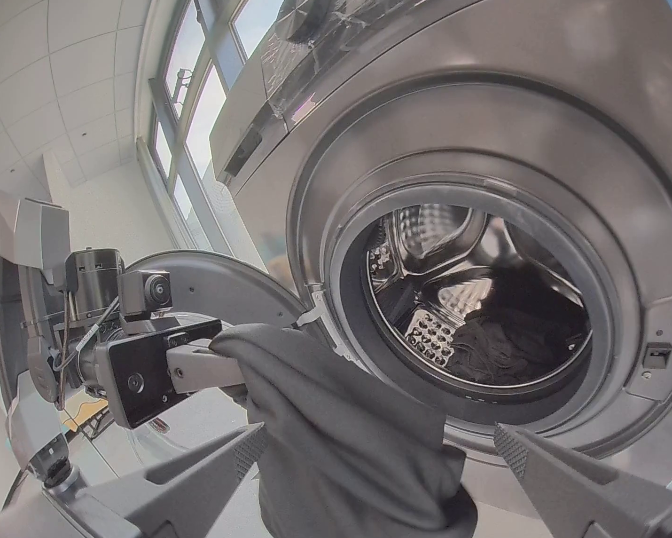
Q: Please verify whether the lens is less than 300 millimeters from the point at [474, 249]. (Y/N)
A: N
Q: What's the straight distance from the point at [429, 236] over to the point at [329, 328]? I need it in millimeters.
A: It's about 302 millimeters.
Q: Given the point at [348, 184] and the point at [329, 328], return the one farther from the camera.
A: The point at [329, 328] is further.
Q: How far from the camera would you say the point at [536, 344] is? I need it in millimeters.
A: Maybe 292 millimeters.
Q: Give me the depth of the point at [429, 236]. I need it in millimeters.
A: Looks like 513 millimeters.
